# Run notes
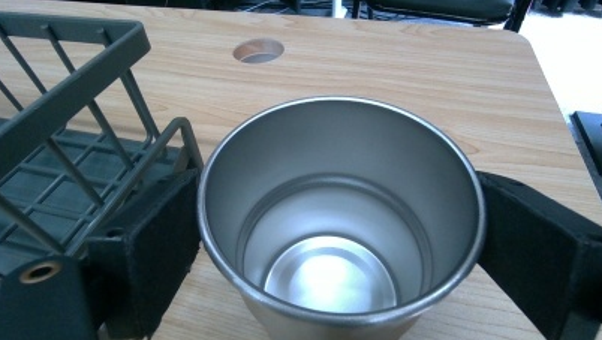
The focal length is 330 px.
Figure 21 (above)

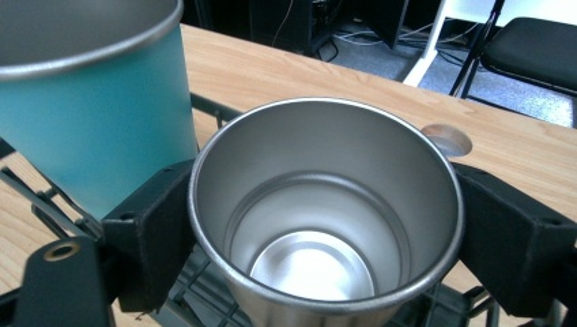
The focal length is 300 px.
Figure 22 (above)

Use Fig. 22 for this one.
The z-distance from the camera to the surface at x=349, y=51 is 1772 mm.
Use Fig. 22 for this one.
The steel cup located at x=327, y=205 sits 131 mm from the camera.
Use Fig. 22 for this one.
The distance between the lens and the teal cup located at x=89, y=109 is 93 mm.
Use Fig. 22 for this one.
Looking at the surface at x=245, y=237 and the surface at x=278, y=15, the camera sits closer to the surface at x=245, y=237.
